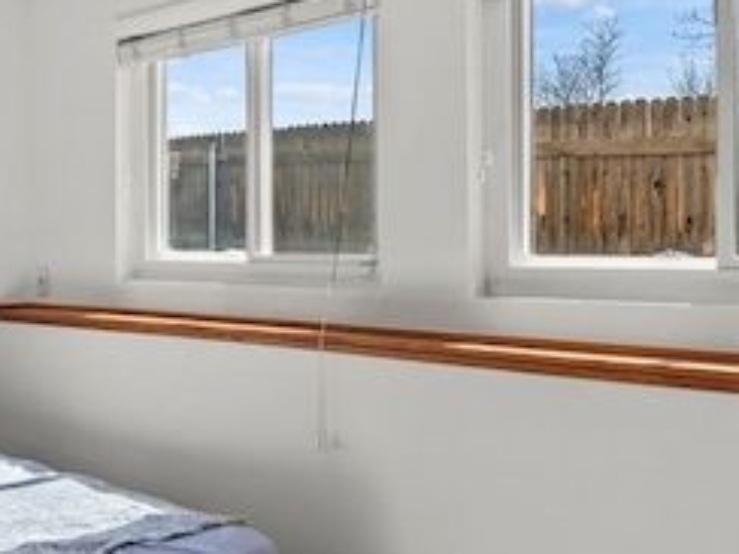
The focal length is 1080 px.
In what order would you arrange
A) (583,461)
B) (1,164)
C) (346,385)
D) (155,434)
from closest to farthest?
1. (583,461)
2. (346,385)
3. (155,434)
4. (1,164)

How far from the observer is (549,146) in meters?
2.81

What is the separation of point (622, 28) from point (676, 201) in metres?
0.45

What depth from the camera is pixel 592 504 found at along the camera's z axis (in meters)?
2.47

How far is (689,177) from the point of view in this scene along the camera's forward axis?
2.57 meters

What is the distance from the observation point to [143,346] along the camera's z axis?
3520mm

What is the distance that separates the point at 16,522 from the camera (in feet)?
8.76

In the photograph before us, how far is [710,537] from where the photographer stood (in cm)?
230

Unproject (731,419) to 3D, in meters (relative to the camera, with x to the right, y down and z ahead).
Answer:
(0.73, 0.29, 2.26)

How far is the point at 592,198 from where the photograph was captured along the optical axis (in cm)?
274

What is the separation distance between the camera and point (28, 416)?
4.04m

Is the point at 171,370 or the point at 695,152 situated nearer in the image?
the point at 695,152

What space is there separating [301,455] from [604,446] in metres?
0.94

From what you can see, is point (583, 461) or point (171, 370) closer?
point (583, 461)

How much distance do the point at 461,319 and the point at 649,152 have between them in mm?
637

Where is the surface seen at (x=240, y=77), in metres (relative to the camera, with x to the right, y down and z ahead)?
(-0.44, -0.68, 3.62)

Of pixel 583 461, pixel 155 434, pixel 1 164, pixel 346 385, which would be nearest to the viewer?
pixel 583 461

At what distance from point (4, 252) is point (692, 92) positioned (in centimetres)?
279

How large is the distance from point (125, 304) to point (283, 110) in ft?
3.20

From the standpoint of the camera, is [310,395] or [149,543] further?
[310,395]

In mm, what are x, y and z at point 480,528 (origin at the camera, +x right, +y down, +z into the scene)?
(262, 604, 2663)

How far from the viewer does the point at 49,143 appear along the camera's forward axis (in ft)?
13.8

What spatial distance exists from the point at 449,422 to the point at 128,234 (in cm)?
173
